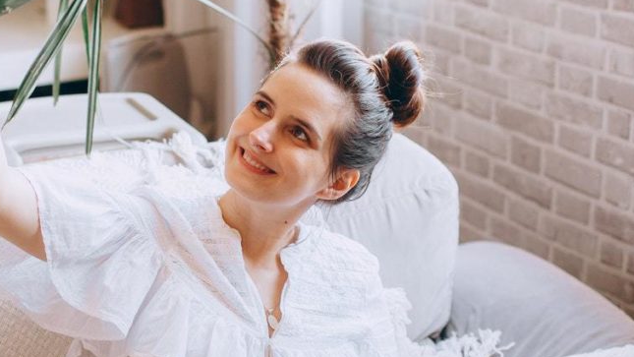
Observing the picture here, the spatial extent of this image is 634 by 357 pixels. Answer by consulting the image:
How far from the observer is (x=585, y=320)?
2.17m

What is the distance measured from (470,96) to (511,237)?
1.29 ft

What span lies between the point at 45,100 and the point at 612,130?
133cm

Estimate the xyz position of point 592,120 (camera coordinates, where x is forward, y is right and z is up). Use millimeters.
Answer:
(2605, 645, 136)

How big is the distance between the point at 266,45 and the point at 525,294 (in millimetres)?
849

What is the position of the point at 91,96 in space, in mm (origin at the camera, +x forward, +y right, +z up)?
(1876, -387, 140)

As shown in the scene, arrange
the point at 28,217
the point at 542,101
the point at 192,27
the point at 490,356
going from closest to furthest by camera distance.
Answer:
the point at 28,217
the point at 490,356
the point at 542,101
the point at 192,27

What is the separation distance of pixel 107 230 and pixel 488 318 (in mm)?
1030

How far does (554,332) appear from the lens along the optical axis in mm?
2173

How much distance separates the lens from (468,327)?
2.27 meters

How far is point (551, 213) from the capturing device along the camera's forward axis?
2786 mm

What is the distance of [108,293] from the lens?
4.83 ft

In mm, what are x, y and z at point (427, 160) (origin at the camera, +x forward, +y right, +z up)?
(2272, 226, 36)

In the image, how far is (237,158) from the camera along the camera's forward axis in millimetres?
1552

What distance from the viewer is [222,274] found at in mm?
1586

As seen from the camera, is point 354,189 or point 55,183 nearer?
point 55,183

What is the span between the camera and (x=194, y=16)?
3.65 meters

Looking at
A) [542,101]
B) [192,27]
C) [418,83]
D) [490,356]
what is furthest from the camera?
[192,27]

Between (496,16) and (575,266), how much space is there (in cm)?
66

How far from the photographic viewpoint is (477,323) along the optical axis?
7.45ft

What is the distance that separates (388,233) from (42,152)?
77cm

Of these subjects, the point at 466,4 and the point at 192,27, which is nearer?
the point at 466,4

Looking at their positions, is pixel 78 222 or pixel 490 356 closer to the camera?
pixel 78 222
